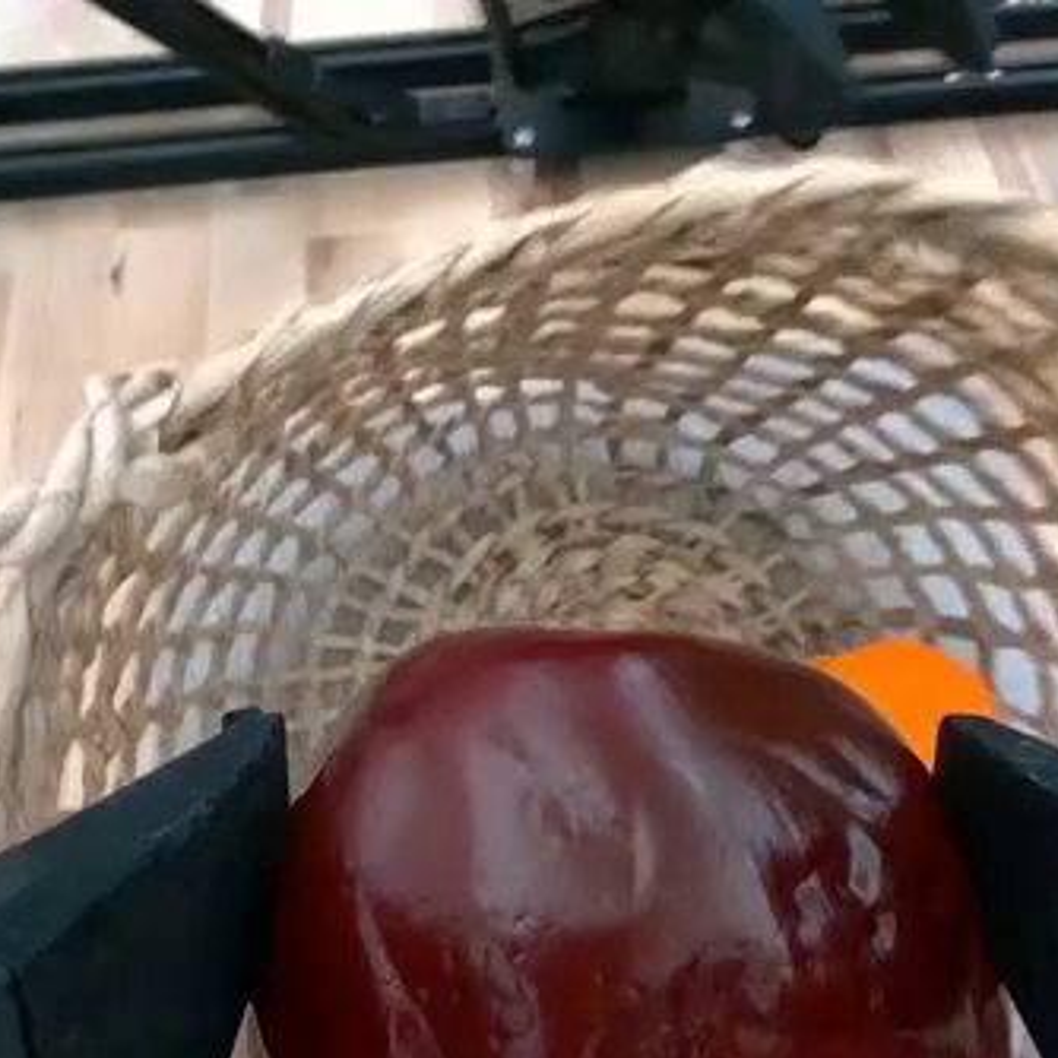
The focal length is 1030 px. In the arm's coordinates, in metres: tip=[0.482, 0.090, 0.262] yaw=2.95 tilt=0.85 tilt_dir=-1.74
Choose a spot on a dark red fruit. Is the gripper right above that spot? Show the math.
Dark red fruit: at (631, 872)
Spot straight below the gripper: (631, 752)
Error right in the image: about -0.002 m
Error up in the image: about -0.017 m
Image right, in the arm's axes = (cos(yaw), sin(yaw)) = (cos(2.95), sin(2.95)) = (-0.982, 0.190)
Image up, in the arm's axes = (-sin(yaw), cos(yaw)) = (-0.190, -0.982)
Move = error right * image right + error up * image up = -0.002 * (-0.982, 0.190) + (-0.017) * (-0.190, -0.982) = (0.005, 0.016) m
Goal = tip + move = (0.482, 0.090) + (0.005, 0.016) = (0.487, 0.106) m
Length of the move = sqrt(0.005^2 + 0.016^2) = 0.017 m
Lined up (within 0.02 m)? 0.017 < 0.02, so yes
